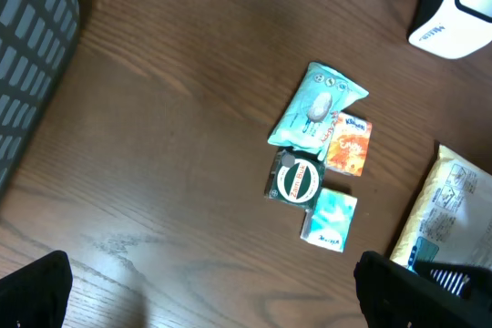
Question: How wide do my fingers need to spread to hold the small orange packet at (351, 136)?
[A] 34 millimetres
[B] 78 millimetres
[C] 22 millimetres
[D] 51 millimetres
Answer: [D]

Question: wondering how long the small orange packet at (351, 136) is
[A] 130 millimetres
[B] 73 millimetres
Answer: [B]

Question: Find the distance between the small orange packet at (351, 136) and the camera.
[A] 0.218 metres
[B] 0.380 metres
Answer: [B]

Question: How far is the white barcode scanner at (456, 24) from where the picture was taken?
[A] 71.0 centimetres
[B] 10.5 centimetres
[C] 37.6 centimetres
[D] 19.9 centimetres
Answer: [C]

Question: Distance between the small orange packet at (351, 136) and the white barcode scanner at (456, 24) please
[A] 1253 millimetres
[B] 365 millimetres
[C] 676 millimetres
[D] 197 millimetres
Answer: [D]

